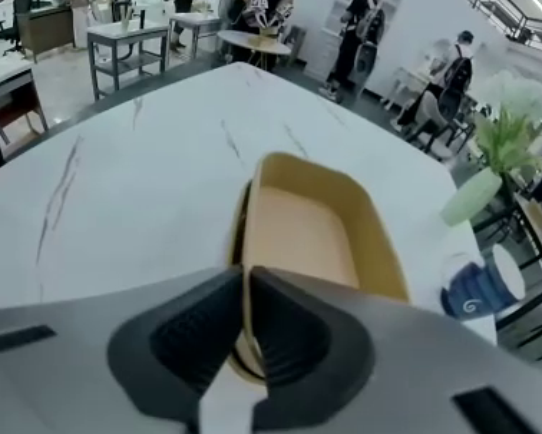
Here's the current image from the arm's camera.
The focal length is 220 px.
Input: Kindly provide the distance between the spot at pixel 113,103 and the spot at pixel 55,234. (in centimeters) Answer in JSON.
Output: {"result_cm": 180.6}
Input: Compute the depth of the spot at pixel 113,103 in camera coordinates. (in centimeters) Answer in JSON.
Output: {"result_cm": 130.5}
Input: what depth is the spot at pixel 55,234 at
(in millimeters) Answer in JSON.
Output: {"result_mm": 149}
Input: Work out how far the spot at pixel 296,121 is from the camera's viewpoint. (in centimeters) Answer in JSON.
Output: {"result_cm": 40.0}
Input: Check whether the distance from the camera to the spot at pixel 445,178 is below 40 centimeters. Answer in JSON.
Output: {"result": false}
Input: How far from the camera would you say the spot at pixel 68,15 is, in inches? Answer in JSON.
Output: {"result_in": 55.9}
